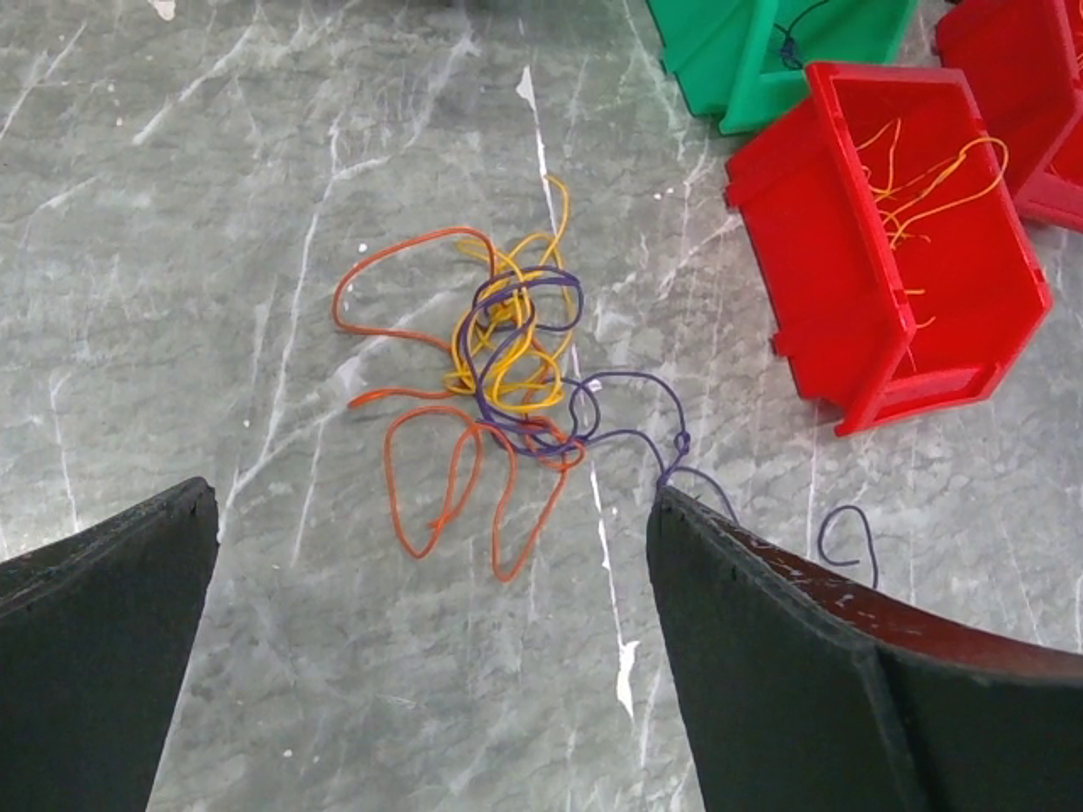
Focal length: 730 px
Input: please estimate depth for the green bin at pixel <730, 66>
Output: 38.8 centimeters
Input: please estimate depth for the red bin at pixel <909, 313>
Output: 33.6 centimeters
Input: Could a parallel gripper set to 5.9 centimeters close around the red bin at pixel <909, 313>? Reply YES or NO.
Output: NO
